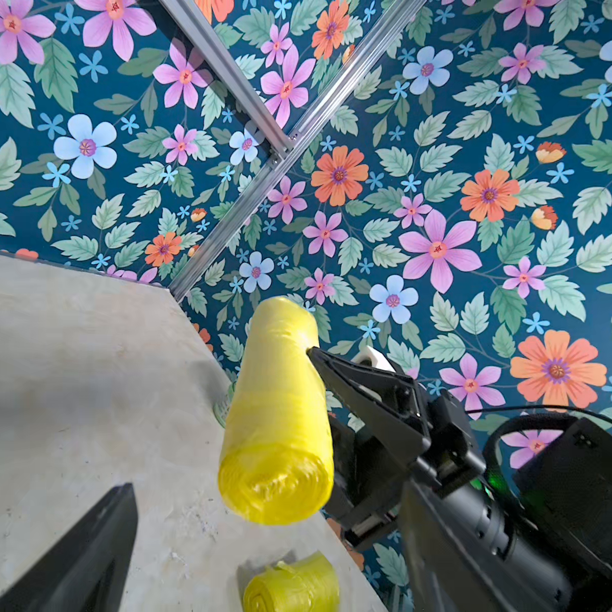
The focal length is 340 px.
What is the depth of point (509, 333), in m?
0.58
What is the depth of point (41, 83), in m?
0.41
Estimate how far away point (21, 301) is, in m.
0.45
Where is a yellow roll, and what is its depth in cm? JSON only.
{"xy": [276, 457], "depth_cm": 14.0}
